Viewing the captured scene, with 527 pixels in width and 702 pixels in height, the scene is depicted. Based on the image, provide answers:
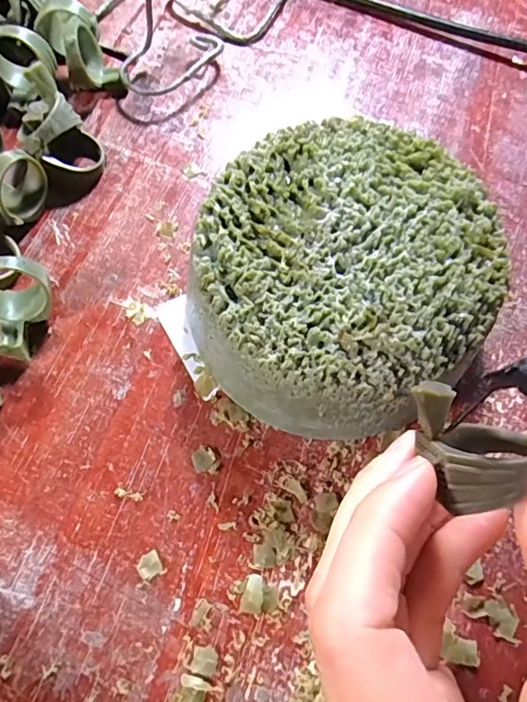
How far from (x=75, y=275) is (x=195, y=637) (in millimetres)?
140

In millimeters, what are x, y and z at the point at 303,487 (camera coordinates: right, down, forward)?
(14, 47, 173)

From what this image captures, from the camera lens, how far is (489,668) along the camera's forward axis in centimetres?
15.5

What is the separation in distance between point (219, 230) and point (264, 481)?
0.09 meters

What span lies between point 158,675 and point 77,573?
1.59 inches

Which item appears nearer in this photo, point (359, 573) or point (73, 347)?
point (359, 573)

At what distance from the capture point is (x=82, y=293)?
0.20 meters

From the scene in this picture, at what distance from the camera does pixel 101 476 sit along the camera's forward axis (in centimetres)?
17.2

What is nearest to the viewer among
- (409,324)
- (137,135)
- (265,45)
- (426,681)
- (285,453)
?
(426,681)

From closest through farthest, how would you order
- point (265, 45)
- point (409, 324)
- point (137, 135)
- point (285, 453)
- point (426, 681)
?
point (426, 681), point (409, 324), point (285, 453), point (137, 135), point (265, 45)

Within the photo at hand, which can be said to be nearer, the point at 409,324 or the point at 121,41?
the point at 409,324

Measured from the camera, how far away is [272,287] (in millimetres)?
156

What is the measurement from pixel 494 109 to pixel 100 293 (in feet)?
0.66

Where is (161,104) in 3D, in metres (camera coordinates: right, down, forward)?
(-0.048, -0.115, 0.236)

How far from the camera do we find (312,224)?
0.16 metres

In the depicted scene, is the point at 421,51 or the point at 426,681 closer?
the point at 426,681

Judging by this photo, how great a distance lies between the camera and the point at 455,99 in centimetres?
24.6

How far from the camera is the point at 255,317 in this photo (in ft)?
0.50

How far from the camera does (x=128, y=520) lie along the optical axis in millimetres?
167

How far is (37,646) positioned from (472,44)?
1.043 ft

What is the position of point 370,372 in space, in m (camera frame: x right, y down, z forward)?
(0.031, 0.006, 0.148)

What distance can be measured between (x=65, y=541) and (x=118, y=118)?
0.605ft

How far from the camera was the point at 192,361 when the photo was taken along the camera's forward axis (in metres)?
0.19
